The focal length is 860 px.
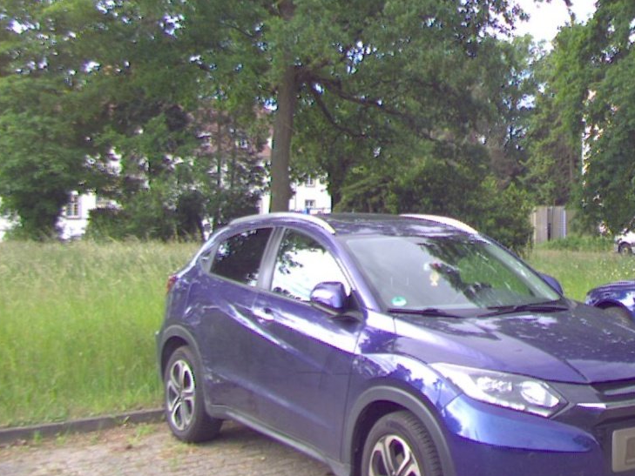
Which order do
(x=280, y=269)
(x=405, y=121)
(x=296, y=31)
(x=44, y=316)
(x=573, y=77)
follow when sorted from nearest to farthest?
1. (x=280, y=269)
2. (x=44, y=316)
3. (x=296, y=31)
4. (x=405, y=121)
5. (x=573, y=77)

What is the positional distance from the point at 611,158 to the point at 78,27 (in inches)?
577

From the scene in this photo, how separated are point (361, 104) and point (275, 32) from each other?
11739 millimetres

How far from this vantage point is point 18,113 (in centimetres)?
4551

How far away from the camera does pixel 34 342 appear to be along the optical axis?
775 cm

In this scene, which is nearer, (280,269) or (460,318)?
(460,318)

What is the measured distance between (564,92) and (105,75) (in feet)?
51.4

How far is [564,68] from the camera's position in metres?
31.8

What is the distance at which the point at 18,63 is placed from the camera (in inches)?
1837

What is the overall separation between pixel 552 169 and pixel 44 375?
63.4m

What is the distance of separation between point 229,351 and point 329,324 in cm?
112

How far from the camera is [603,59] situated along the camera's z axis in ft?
94.6

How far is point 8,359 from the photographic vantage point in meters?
7.23

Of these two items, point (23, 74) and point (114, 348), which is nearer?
point (114, 348)

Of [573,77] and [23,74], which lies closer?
[573,77]

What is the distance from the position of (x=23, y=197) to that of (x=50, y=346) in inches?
1669

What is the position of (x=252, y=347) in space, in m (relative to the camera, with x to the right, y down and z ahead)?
(-0.37, 0.65, 5.50)

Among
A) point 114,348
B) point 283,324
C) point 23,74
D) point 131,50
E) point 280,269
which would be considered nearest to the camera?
point 283,324

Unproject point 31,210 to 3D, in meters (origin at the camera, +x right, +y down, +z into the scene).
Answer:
(-14.17, -1.42, 47.48)

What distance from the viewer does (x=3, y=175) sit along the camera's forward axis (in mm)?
47232

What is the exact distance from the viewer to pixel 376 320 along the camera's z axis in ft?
14.7

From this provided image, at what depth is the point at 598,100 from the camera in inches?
1045

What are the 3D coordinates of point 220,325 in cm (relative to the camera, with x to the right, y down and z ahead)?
(-59, 54, 580)
